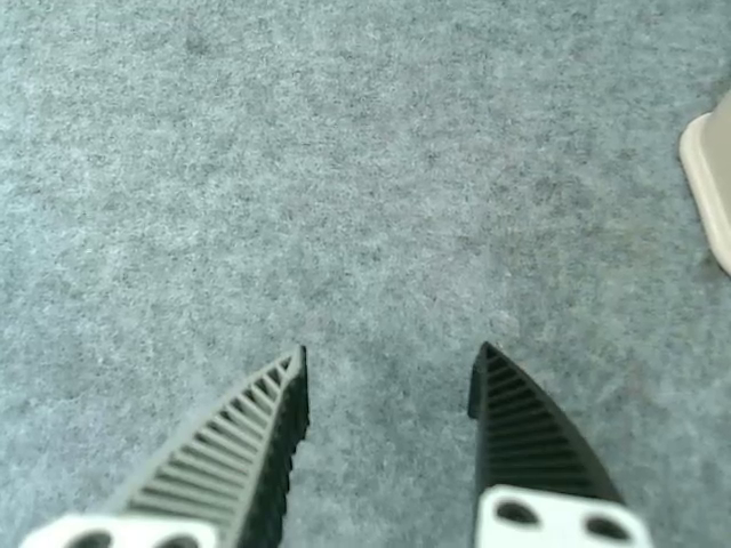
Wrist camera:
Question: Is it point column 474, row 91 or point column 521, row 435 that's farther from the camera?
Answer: point column 474, row 91

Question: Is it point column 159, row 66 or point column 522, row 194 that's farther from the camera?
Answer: point column 159, row 66

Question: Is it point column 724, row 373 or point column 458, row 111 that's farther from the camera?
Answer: point column 458, row 111

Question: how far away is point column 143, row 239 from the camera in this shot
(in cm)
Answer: 19.3 centimeters

